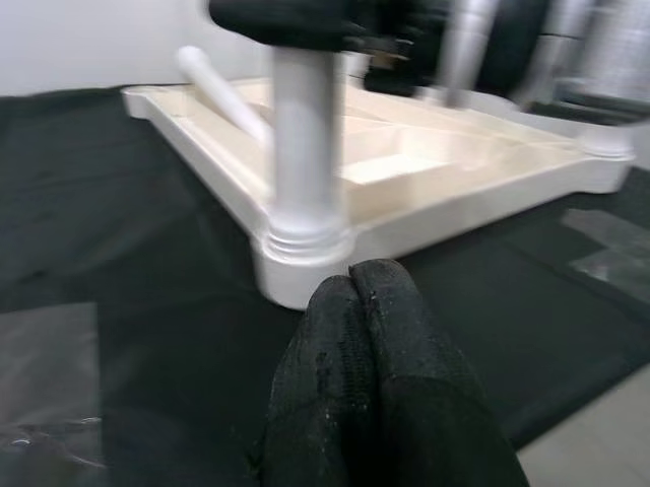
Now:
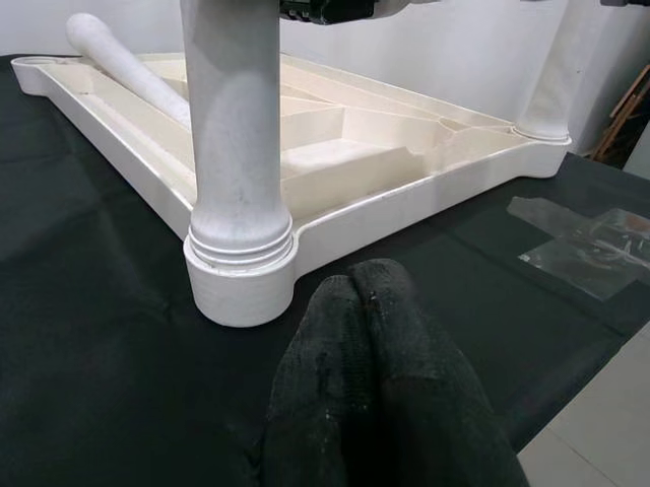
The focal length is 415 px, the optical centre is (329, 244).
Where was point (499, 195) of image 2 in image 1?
[554, 207]
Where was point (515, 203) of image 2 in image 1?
[571, 215]
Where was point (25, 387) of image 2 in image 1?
[134, 345]
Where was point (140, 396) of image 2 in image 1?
[220, 359]
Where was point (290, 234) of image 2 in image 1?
[348, 235]
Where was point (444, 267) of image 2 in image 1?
[491, 270]
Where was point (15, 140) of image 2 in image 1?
[122, 159]
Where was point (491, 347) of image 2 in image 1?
[532, 342]
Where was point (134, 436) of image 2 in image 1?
[215, 388]
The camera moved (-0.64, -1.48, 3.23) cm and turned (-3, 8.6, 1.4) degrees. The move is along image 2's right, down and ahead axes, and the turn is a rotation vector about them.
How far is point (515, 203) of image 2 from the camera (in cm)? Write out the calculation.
Match in image 1: (571, 215)
Lens distortion: small
With the camera's turn undone = (571, 215) rotated by (3, -8.6, -1.4) degrees = (494, 191)
Shift in x = 494 − 515 = -21 px
Pixels from centre = 494 − 329 = 165 px
Depth = (focal length × move right − pixels from centre × move ahead) ÷ shift = (415 × (-0.64) − 165 × 3.23) ÷ (-21) = (-265.6 − 532.95) ÷ (-21) = -798.55 ÷ (-21) = 38.0 cm
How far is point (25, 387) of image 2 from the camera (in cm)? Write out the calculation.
Match in image 1: (134, 345)
Lens distortion: small
With the camera's turn undone = (134, 345) rotated by (3, -8.6, -1.4) degrees = (57, 336)
Shift in y = 336 − 387 = -51 px
Pixels from centre = 336 − 244 = 92 px
Depth = (focal length × move down − pixels from centre × move ahead) ÷ shift = (415 × (-1.48) − 92 × 3.23) ÷ (-51) = (-614.2 − 297.16) ÷ (-51) = -911.36 ÷ (-51) = 17.9 cm
